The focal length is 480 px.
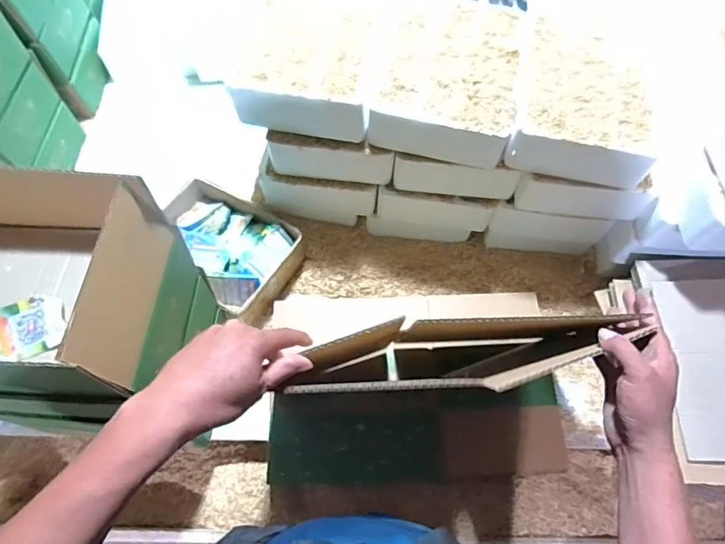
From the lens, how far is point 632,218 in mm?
706

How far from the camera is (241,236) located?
2.605 feet

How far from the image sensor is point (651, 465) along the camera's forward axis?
41.1 cm

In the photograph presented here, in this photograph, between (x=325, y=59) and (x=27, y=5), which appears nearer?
(x=325, y=59)

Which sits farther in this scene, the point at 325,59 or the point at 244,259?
the point at 244,259

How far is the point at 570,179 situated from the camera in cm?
64.8

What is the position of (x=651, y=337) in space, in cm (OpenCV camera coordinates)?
(29.5, 6.7, 47.9)

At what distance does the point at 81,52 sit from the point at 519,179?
2.791 ft

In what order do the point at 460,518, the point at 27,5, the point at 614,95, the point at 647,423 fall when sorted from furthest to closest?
the point at 27,5
the point at 460,518
the point at 614,95
the point at 647,423

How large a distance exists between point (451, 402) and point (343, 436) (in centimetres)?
16.2

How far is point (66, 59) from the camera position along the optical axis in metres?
0.898

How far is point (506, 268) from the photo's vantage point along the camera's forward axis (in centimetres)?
81.4

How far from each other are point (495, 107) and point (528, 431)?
0.457m

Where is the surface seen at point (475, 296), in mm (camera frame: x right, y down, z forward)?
(188, 42, 788)

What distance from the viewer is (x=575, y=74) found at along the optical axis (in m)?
0.624

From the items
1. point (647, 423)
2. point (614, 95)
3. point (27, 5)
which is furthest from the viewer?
point (27, 5)

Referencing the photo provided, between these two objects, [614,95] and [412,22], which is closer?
[614,95]

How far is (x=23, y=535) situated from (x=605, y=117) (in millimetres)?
705

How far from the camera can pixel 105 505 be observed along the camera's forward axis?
337 millimetres

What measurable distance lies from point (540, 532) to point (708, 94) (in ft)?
2.088

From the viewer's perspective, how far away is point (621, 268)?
75.3cm

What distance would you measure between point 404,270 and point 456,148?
236 millimetres

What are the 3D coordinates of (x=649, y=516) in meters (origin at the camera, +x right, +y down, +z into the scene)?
(0.245, 0.209, 0.397)
